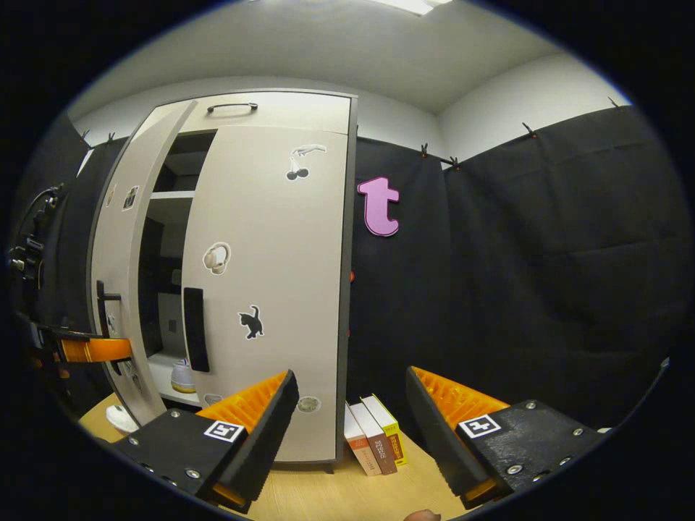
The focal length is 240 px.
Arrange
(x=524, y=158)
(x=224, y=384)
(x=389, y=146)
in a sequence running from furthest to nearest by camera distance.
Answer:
(x=389, y=146), (x=524, y=158), (x=224, y=384)

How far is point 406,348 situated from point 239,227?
839 millimetres

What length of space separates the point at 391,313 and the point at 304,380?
61.3 centimetres

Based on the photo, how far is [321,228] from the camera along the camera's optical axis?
357 millimetres

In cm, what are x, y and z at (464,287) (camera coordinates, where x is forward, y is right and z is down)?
(92.8, 52.2, 13.5)

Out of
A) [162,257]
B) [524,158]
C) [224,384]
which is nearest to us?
[224,384]

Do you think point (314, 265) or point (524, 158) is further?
point (524, 158)

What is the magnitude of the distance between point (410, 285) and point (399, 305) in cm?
10.5

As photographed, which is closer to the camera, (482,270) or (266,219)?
(266,219)

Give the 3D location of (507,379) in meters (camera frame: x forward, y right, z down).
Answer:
(0.601, 0.611, 0.506)

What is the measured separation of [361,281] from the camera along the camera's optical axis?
0.875 metres

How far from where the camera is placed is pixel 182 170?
530 millimetres

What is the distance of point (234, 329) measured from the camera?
300mm

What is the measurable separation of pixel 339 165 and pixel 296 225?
0.151 meters

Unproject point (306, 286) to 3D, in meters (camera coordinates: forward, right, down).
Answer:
(0.341, -0.062, 0.044)

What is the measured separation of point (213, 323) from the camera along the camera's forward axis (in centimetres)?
29.2

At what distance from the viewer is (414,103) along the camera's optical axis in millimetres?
1658

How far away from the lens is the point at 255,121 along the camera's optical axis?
369 mm

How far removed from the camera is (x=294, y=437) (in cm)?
30.1

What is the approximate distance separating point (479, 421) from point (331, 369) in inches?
12.50

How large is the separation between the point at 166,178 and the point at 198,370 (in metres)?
0.628

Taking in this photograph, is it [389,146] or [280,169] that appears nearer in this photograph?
[280,169]

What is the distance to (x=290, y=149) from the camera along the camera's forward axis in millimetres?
356
